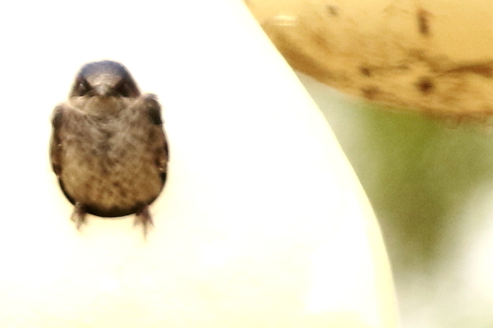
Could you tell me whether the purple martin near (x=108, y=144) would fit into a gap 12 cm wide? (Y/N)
Y

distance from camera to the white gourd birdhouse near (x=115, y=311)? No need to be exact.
85 cm

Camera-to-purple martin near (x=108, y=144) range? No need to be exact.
84 cm

